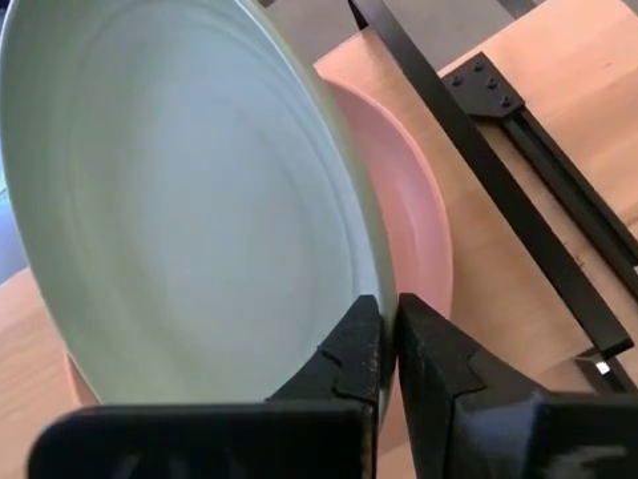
Input: Is the distance from the camera to the spot at x=278, y=374 greater than the distance to the spot at x=460, y=423?
Output: yes
Input: The spot at x=546, y=65: more than 680 millimeters from the lens or not?
Output: no
Input: Length of the straight line joining the spot at x=270, y=189 and the spot at x=44, y=180, in millimetres?
Output: approximately 114 millimeters
Input: Camera-to-spot at x=41, y=73 range, in millimetres?
Output: approximately 170 millimeters
Input: Judging by depth only, is the spot at x=270, y=189 nearer to the viewer than the spot at x=44, y=180?
Output: yes
Input: Find the real distance, not the image one, between the spot at x=460, y=423 and the spot at x=41, y=73. (Unit: millimetres)
Output: approximately 189 millimeters
Input: I want to know how far the spot at x=156, y=93 is from the camera. (Unit: millimetres)
Output: approximately 153 millimeters
